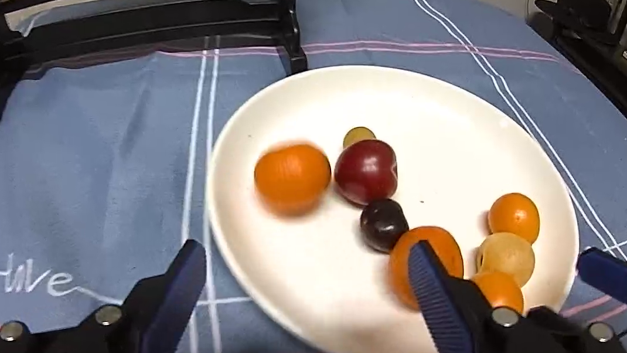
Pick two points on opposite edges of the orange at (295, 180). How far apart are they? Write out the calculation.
Actual span ≈ 4.5 cm
Edges: (254, 185), (331, 176)
Span in the image = sqrt((331 - 254)^2 + (185 - 176)^2) = 78 px
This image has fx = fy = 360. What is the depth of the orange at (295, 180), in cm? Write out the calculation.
Depth = focal length * actual span / span in the image = 360 * 4.5 / 78 = 20.8 cm
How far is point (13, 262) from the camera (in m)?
0.170
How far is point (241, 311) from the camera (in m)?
0.176
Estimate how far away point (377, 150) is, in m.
0.219
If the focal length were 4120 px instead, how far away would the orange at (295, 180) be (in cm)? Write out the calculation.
Depth = focal length * actual span / span in the image = 4120 * 4.5 / 78 = 237.7 cm
